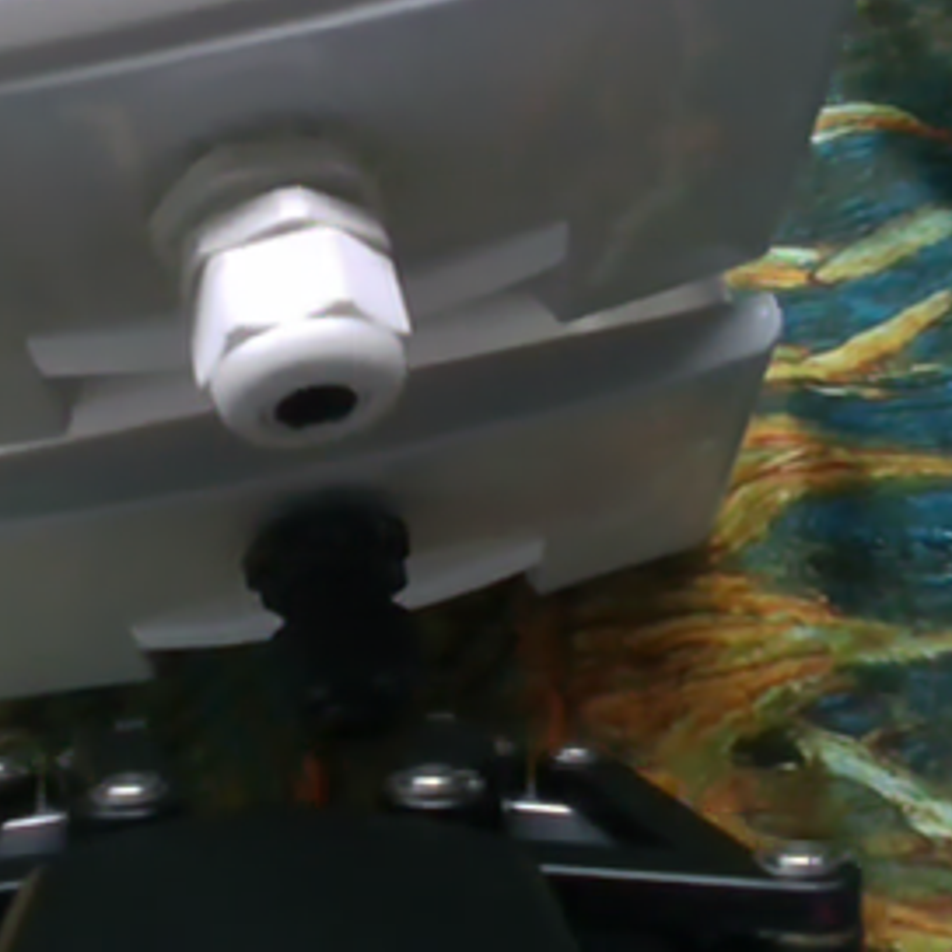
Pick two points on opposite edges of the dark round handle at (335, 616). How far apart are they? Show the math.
Physical size ≈ 2.5 cm
Edge pixels: (278, 643), (405, 585)
Size in the image = sqrt((405 - 278)^2 + (643 - 585)^2) = 140 px
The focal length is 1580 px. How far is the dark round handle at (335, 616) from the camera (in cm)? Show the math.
Distance from the camera = focal length * physical size / size in the image = 1580 * 2.5 / 140 = 28.2 cm
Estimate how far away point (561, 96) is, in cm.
21.8
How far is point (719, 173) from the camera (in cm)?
24.6
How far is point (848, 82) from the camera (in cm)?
41.6
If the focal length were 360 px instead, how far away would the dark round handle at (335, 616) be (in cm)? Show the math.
Distance from the camera = focal length * physical size / size in the image = 360 * 2.5 / 140 = 6.4 cm
